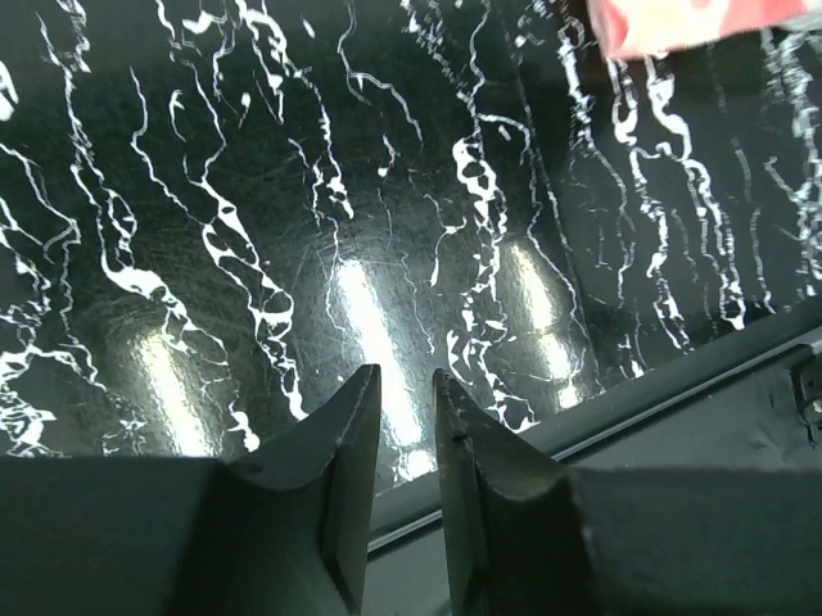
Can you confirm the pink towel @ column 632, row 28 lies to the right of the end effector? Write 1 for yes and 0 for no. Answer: 1
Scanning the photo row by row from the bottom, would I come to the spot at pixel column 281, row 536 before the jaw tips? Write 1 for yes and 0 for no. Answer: 1.
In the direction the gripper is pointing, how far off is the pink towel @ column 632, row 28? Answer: Roughly 9 inches.
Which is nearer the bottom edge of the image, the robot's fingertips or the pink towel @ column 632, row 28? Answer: The robot's fingertips.
